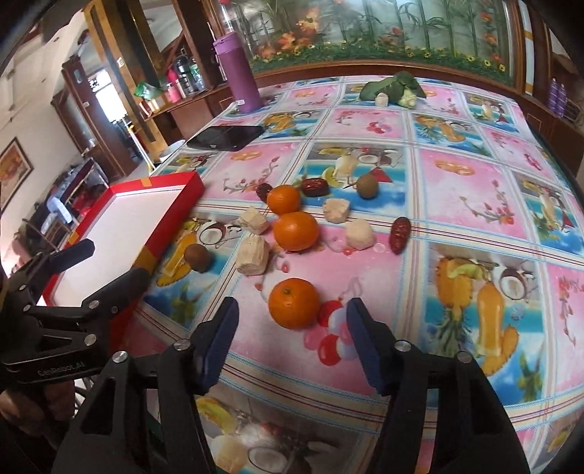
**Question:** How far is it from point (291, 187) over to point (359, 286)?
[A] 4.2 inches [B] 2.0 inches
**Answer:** [A]

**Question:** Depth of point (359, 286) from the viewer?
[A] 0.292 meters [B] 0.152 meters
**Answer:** [B]

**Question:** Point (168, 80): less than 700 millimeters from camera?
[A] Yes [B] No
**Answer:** [B]

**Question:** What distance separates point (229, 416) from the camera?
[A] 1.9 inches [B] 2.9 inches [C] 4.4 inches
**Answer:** [C]

